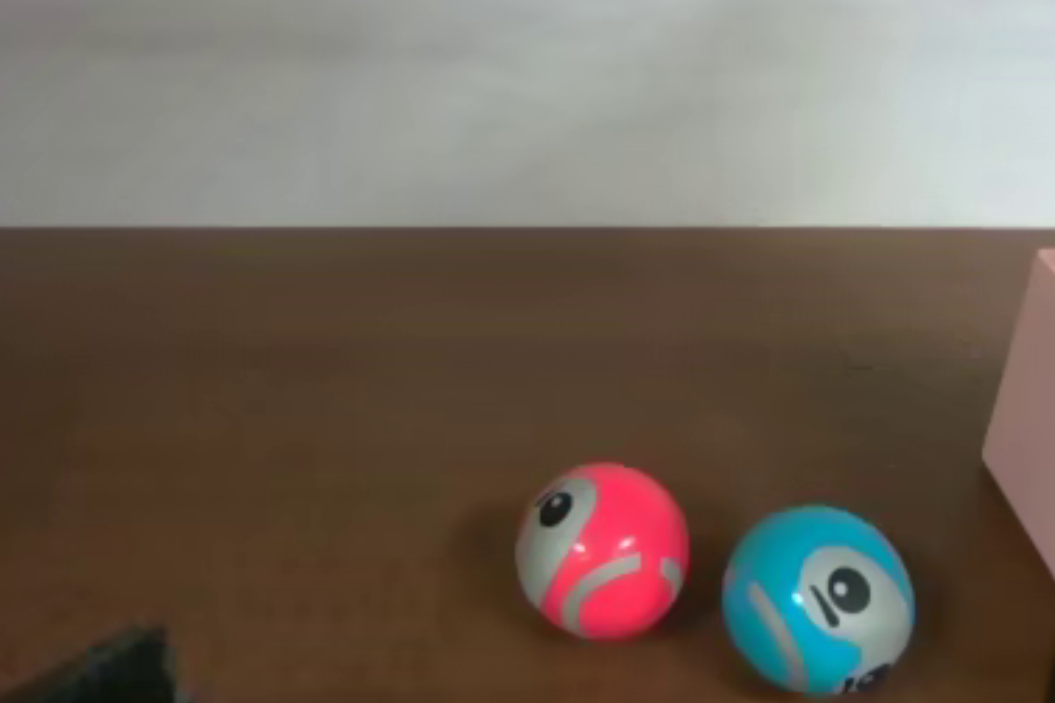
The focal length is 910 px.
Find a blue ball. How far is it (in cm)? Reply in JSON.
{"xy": [821, 597], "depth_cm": 26.6}
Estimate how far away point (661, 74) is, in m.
0.578
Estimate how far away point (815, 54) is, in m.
0.574
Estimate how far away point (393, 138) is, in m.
0.591
